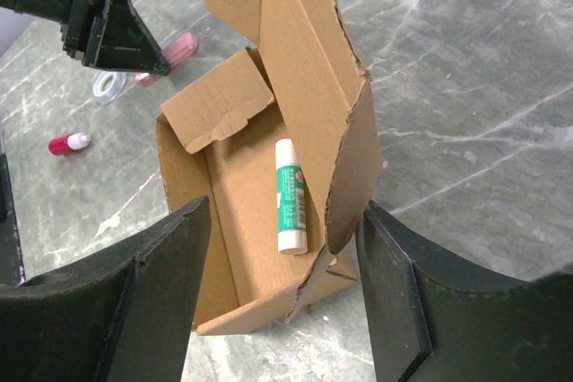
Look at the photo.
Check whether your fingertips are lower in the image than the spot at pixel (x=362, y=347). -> No.
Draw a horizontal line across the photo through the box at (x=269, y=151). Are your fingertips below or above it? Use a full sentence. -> The fingertips appear below the box at (x=269, y=151) in the photo.
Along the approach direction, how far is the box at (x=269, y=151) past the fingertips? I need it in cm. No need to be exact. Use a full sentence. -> To be level with the box at (x=269, y=151), the gripper must still advance 13 cm.
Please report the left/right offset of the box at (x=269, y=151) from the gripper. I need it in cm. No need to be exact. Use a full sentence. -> The side offset from the fingertips to the box at (x=269, y=151) works out to 2 cm left.
